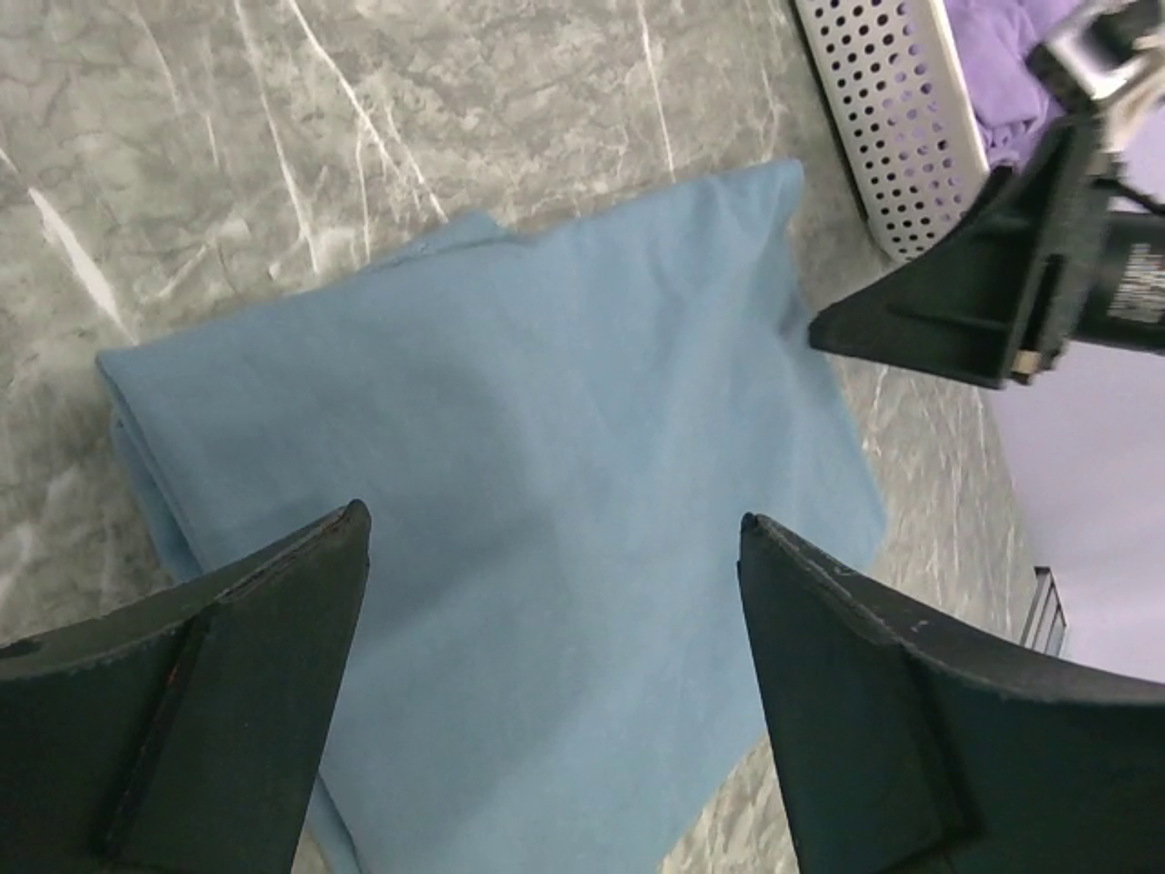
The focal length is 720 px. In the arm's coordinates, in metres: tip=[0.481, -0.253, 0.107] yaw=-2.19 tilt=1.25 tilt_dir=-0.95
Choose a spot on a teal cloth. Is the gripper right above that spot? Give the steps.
Teal cloth: at (559, 410)
Where the gripper would land: (370, 546)
Error right in the picture ~ 0.066 m
Error up in the picture ~ 0.053 m
Picture right, in the arm's axes = (cos(yaw), sin(yaw)) = (cos(-2.19), sin(-2.19)) = (-0.580, -0.814)
Picture up, in the arm's axes = (-sin(yaw), cos(yaw)) = (0.814, -0.580)
Move = error right * picture right + error up * picture up = 0.066 * (-0.580, -0.814) + 0.053 * (0.814, -0.580) = (0.005, -0.084) m
Target = tip + move = (0.481, -0.253) + (0.005, -0.084) = (0.486, -0.337) m
Length of the move = sqrt(0.005**2 + (-0.084)**2) = 0.084 m
Lined up (within 0.02 m)? 0.084 >= 0.02, so no
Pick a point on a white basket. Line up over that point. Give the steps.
White basket: at (883, 53)
Where the gripper would land: (370, 546)
Error right in the picture ~ 0.283 m
Error up in the picture ~ 0.313 m
Picture right, in the arm's axes = (cos(yaw), sin(yaw)) = (cos(-2.19), sin(-2.19)) = (-0.580, -0.814)
Picture up, in the arm's axes = (-sin(yaw), cos(yaw)) = (0.814, -0.580)
Move = error right * picture right + error up * picture up = 0.283 * (-0.580, -0.814) + 0.313 * (0.814, -0.580) = (0.091, -0.412) m
Target = tip + move = (0.481, -0.253) + (0.091, -0.412) = (0.572, -0.665) m
Length of the move = sqrt(0.091**2 + (-0.412)**2) = 0.422 m
Lined up before moving (within 0.02 m)? 0.422 >= 0.02, so no
